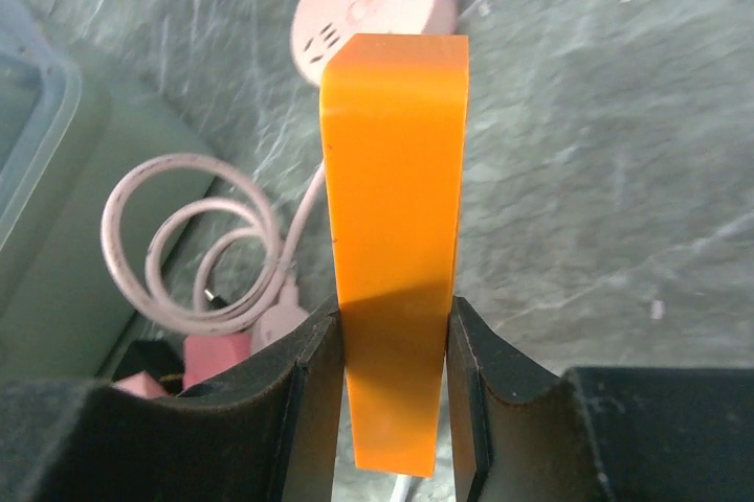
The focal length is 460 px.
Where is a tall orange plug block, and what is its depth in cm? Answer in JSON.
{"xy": [396, 75], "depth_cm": 9.3}
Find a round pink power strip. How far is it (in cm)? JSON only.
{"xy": [316, 39], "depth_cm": 27.4}
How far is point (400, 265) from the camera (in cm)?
11.7
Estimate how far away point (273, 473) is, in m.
0.08
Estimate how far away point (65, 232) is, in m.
0.26
